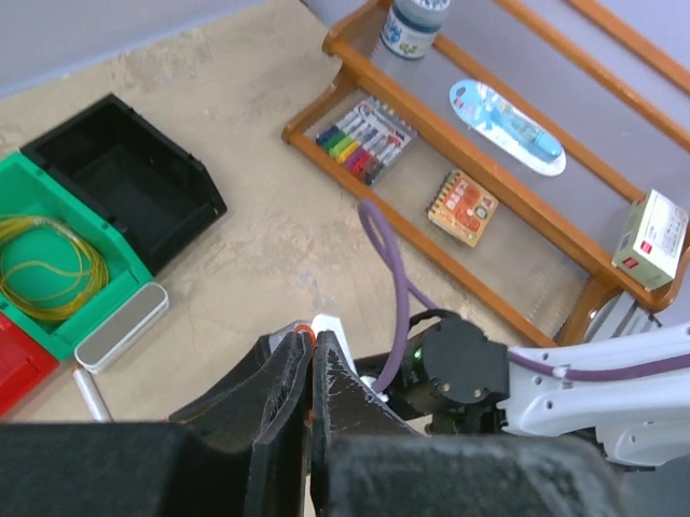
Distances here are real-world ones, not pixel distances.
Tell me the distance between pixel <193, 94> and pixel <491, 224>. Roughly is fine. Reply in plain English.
The distance is about 48 cm.
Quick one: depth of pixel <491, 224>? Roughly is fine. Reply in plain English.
Approximately 70 cm.
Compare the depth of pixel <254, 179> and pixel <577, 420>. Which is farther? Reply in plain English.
The farther one is pixel <254, 179>.
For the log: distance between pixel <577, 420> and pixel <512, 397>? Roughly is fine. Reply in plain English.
4 cm
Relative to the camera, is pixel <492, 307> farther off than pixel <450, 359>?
yes
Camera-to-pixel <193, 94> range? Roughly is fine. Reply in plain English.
Pixel <193, 94> sits about 66 cm away.
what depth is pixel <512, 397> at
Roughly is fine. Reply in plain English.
That's 32 cm.
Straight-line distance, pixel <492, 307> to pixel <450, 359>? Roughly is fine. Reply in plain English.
About 36 cm apart.
